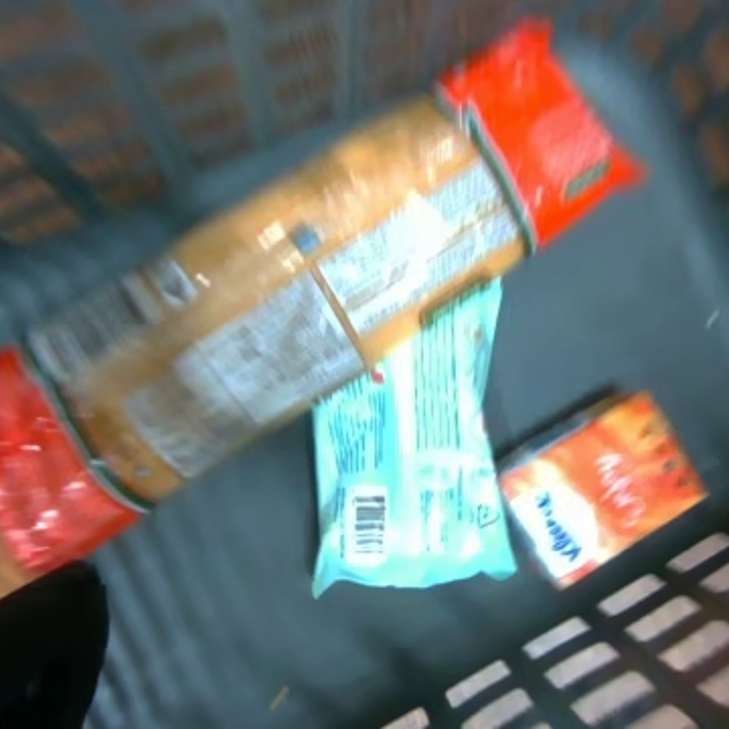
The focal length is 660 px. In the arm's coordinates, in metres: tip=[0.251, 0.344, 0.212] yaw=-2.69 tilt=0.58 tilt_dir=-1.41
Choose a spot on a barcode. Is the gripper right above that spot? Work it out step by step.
Barcode: at (367, 509)
Going straight down, the gripper lands at: (342, 493)
Gap right in the image ≈ 0.009 m
Gap up in the image ≈ -0.006 m
Image right, in the arm's axes = (cos(yaw), sin(yaw)) = (cos(-2.69), sin(-2.69)) = (-0.900, -0.436)
Image up, in the arm's axes = (-sin(yaw), cos(yaw)) = (0.436, -0.900)
Move = gap right · image right + gap up · image up = 0.009 · (-0.900, -0.436) + (-0.006) · (0.436, -0.900) = (-0.011, 0.001) m
Goal = tip + move = (0.251, 0.344) + (-0.011, 0.001) = (0.240, 0.345) m
Length of the move = √((-0.011)² + 0.001²) = 0.011 m
Lined up (within 0.02 m)? 0.011 < 0.02, so yes
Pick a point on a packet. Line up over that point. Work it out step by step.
Packet: at (408, 493)
Going straight down, the gripper lands at: (342, 493)
Gap right in the image ≈ 0.025 m
Gap up in the image ≈ 0.000 m
Image right, in the arm's axes = (cos(yaw), sin(yaw)) = (cos(-2.69), sin(-2.69)) = (-0.900, -0.436)
Image up, in the arm's axes = (-sin(yaw), cos(yaw)) = (0.436, -0.900)
Move = gap right · image right + gap up · image up = 0.025 · (-0.900, -0.436) + 0.000 · (0.436, -0.900) = (-0.023, -0.011) m
Goal = tip + move = (0.251, 0.344) + (-0.023, -0.011) = (0.228, 0.333) m
Length of the move = √((-0.023)² + (-0.011)²) = 0.025 m
Lined up before the move (within 0.02 m)? 0.025 ≥ 0.02, so no
